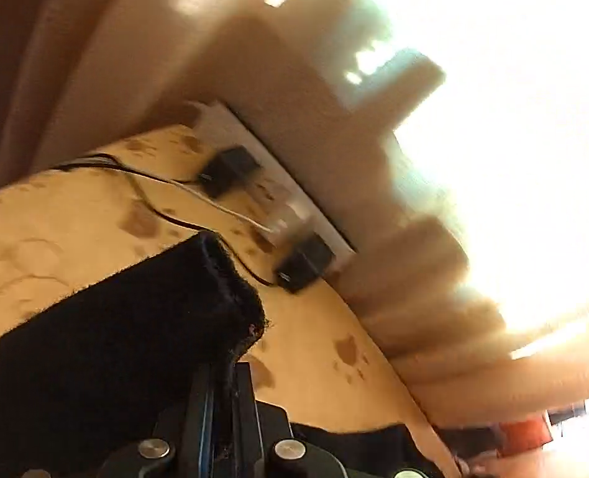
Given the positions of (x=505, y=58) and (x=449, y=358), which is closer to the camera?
(x=505, y=58)

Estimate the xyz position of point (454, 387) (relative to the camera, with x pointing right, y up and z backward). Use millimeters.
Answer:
(208, -178, -427)

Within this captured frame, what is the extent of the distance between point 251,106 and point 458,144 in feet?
0.73

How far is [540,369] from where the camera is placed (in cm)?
36.4

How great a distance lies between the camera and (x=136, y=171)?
35.9cm

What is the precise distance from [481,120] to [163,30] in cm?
32.5

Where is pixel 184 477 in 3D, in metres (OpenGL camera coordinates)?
(-0.020, -0.048, -0.064)

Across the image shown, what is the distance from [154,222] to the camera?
0.34 meters

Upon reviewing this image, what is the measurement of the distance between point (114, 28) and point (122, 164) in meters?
0.15

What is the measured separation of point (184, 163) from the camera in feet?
1.37

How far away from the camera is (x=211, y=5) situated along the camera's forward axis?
32.3 centimetres

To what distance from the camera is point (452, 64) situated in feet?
1.04

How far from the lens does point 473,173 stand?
0.36 m

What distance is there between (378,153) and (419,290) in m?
0.15

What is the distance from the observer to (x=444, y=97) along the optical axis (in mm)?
335

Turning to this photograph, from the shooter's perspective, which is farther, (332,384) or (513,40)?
(332,384)
